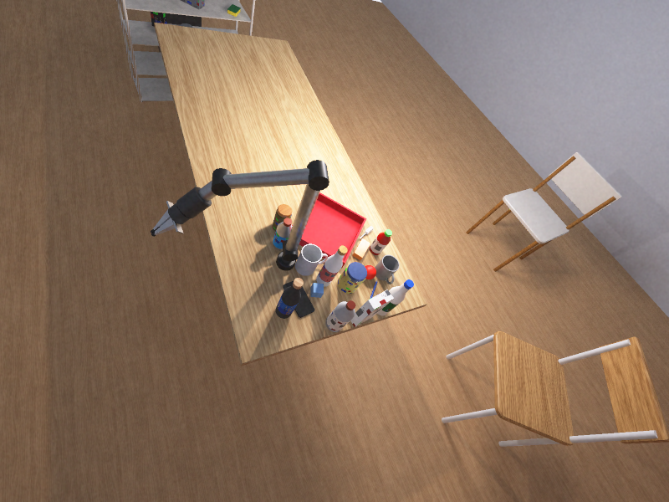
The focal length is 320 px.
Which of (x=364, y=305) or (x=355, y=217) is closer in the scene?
(x=364, y=305)

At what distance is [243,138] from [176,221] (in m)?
0.736

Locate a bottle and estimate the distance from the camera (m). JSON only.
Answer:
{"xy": [282, 233], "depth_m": 1.197}

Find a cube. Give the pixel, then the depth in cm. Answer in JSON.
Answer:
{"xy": [317, 289], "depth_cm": 120.4}

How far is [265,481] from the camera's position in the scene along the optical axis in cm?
144.1

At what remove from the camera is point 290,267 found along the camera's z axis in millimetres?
1231

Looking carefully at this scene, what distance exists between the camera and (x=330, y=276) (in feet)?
3.927

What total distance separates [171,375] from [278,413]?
0.544 meters

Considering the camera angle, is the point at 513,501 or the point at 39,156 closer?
the point at 513,501

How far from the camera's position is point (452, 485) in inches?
66.23

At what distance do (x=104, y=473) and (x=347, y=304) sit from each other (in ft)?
3.985

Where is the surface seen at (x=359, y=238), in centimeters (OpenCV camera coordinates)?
(11.0, -5.4, 144.3)

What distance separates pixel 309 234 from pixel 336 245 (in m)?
0.123

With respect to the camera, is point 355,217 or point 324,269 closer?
point 324,269

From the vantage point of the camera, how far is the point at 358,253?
1.376m

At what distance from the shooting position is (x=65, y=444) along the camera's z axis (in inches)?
51.06

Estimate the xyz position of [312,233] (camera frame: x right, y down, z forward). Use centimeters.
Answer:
(-9.4, -7.7, 138.2)

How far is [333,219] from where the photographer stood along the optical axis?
145.9 centimetres

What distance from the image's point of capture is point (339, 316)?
108.3cm
